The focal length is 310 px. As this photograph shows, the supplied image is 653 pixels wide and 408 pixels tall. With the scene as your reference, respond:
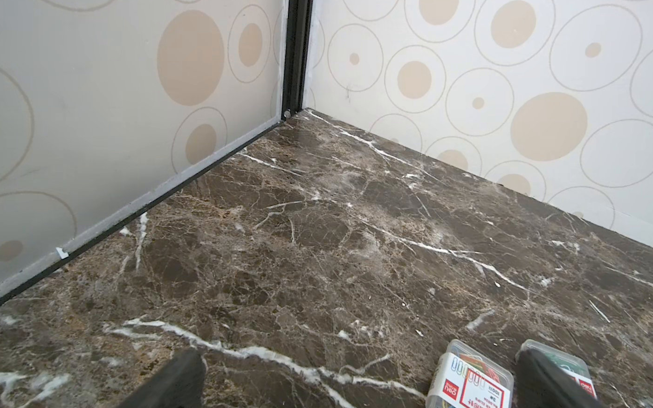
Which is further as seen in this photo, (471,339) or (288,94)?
(288,94)

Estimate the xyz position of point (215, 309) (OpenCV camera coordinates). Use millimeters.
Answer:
(-88, 80, 270)

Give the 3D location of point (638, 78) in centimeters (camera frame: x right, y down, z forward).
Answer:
(43.1, -16.1, 38.2)

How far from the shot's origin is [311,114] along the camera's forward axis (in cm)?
56.6

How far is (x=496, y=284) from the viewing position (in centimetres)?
33.1

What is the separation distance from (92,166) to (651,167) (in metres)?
0.730

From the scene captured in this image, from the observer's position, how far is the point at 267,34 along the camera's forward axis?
50.8 centimetres

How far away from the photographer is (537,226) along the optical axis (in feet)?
1.389

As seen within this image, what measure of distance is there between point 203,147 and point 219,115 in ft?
0.167

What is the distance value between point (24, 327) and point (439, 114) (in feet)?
1.775

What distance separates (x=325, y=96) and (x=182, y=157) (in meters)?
0.282

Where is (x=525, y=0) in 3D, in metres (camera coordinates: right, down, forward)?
(0.277, -0.265, 0.397)

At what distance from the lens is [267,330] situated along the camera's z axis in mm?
262

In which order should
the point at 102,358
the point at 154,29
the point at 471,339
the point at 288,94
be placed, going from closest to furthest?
the point at 102,358, the point at 471,339, the point at 154,29, the point at 288,94

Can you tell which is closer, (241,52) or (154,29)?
(154,29)

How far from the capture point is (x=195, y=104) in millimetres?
431

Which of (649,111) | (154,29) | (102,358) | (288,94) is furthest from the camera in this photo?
(288,94)

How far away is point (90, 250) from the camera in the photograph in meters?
0.295

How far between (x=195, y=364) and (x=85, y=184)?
1.068 feet

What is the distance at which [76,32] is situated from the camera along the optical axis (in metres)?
0.281

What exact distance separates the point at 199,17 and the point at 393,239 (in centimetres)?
33.7

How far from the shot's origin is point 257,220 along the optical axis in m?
0.352

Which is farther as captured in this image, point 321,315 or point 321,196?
point 321,196
